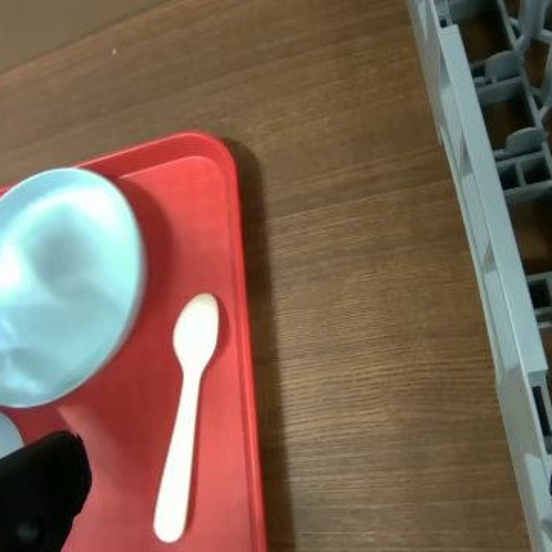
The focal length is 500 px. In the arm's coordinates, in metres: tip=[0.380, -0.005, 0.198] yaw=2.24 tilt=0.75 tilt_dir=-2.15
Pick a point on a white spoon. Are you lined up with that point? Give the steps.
White spoon: at (197, 324)
Spot straight below the gripper: (418, 428)
Offset right in the picture: about -0.143 m
Offset up in the picture: about 0.064 m
Picture right, in the arm's axes = (cos(yaw), sin(yaw)) = (cos(2.24), sin(2.24)) = (-0.620, 0.784)
Picture up, in the arm's axes = (-sin(yaw), cos(yaw)) = (-0.784, -0.620)
Move = offset right * picture right + offset up * picture up = -0.143 * (-0.620, 0.784) + 0.064 * (-0.784, -0.620) = (0.038, -0.152) m
Goal = tip + move = (0.380, -0.005) + (0.038, -0.152) = (0.418, -0.157) m
Distance to move = sqrt(0.038^2 + (-0.152)^2) = 0.157 m
Lined up (within 0.02 m)? 0.157 >= 0.02, so no
